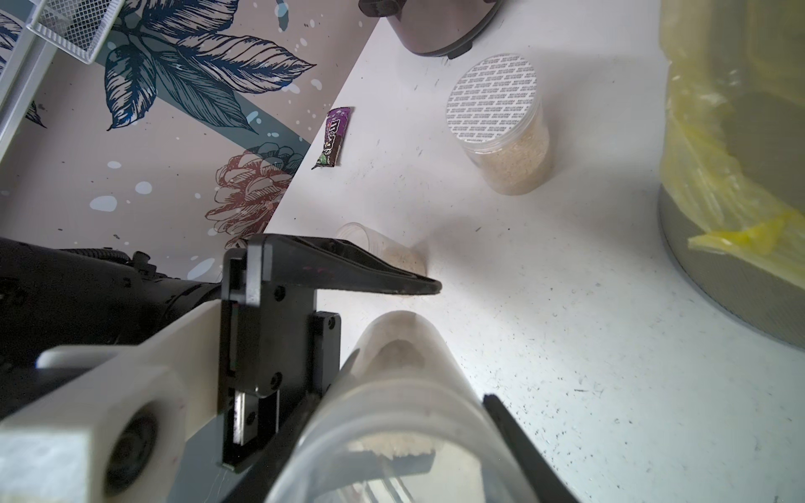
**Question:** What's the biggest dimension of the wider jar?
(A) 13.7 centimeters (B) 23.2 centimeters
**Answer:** A

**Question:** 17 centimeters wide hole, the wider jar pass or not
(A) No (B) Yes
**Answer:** B

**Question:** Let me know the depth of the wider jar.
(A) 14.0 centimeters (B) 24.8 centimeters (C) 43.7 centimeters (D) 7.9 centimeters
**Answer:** B

